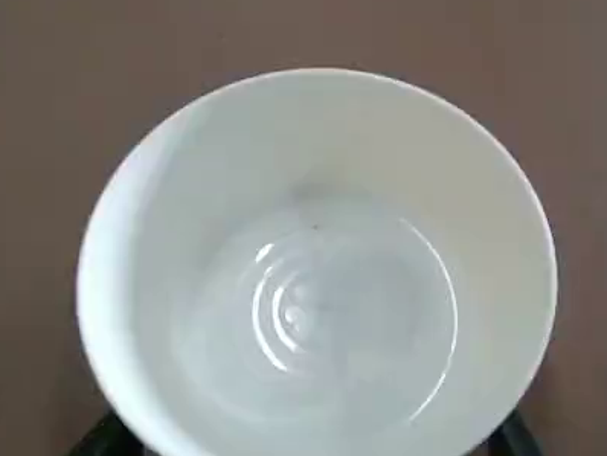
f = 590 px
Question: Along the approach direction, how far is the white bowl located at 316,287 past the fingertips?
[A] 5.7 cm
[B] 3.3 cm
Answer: B

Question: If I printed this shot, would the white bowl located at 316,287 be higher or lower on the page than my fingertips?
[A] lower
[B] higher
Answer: B

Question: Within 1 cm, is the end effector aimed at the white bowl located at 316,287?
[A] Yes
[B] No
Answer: B

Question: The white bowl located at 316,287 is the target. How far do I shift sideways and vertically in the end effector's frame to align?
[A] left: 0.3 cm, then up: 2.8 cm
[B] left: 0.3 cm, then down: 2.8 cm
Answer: A

